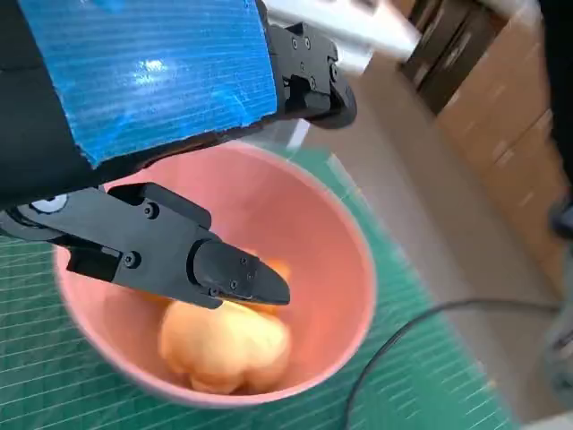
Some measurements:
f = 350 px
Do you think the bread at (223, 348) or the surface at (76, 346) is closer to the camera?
bread at (223, 348)

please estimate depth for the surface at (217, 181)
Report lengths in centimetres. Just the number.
29.4

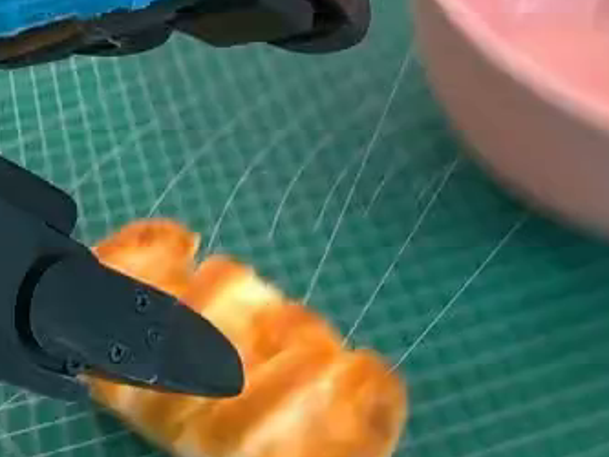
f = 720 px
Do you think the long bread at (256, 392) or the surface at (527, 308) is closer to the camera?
long bread at (256, 392)

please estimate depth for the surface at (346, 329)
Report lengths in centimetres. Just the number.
25.7

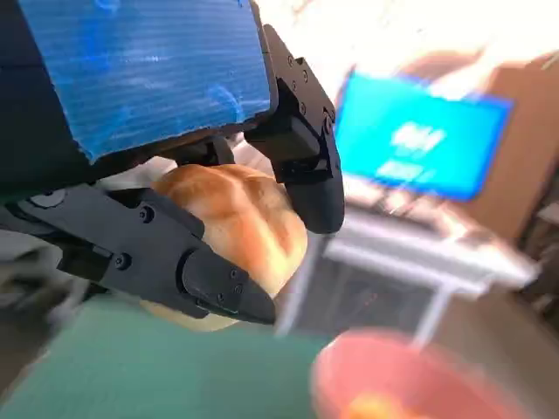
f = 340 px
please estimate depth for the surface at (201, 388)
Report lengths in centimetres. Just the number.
35.9

